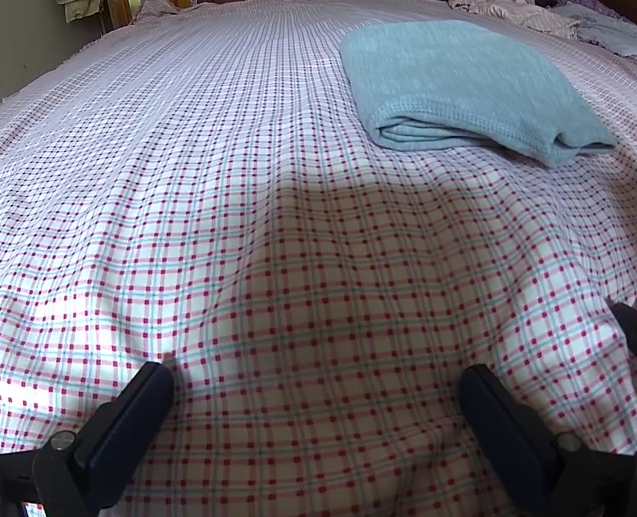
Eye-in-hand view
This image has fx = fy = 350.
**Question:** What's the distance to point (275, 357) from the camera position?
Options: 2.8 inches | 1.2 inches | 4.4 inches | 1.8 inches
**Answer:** 4.4 inches

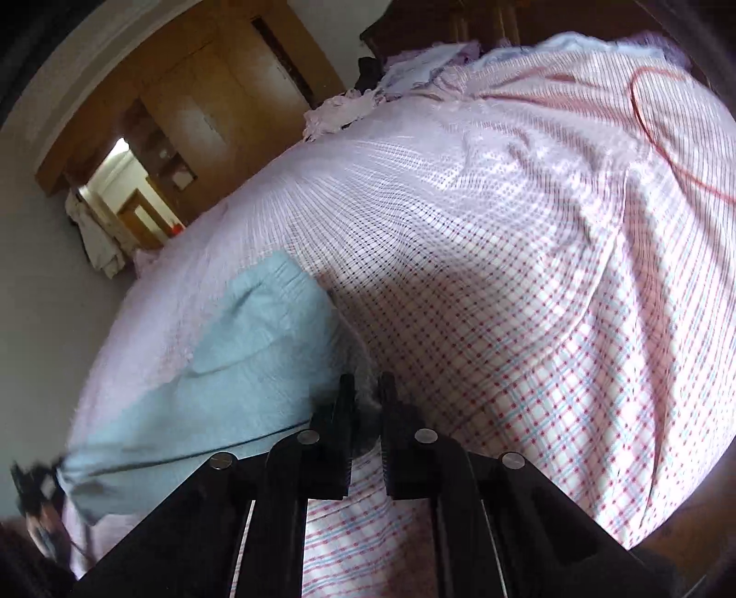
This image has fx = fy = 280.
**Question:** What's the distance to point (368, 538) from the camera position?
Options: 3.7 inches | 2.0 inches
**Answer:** 3.7 inches

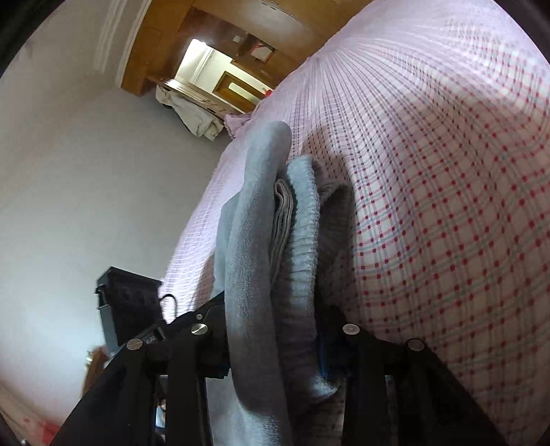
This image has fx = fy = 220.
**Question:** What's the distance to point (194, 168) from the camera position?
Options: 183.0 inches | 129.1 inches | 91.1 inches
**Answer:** 91.1 inches

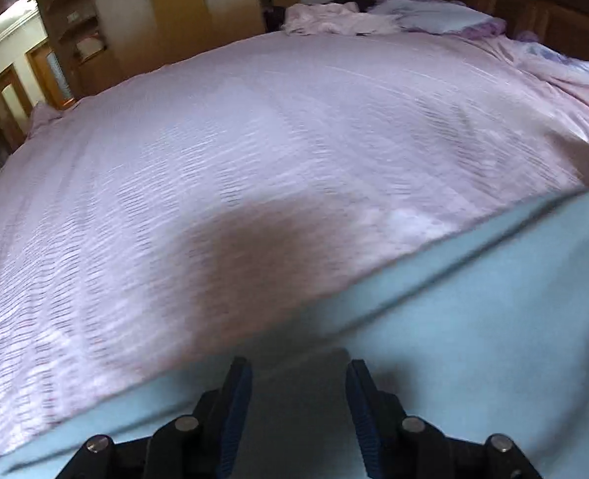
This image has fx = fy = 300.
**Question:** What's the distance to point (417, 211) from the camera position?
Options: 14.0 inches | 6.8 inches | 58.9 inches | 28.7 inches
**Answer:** 6.8 inches

